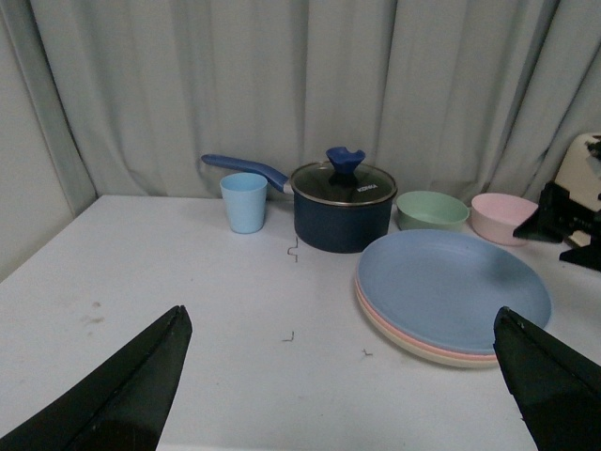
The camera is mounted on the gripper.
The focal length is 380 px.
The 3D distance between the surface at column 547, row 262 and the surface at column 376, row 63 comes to 402 millimetres.
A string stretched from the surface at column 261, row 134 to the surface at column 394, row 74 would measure 236 millimetres.
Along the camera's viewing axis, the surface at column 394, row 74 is 573 millimetres out.
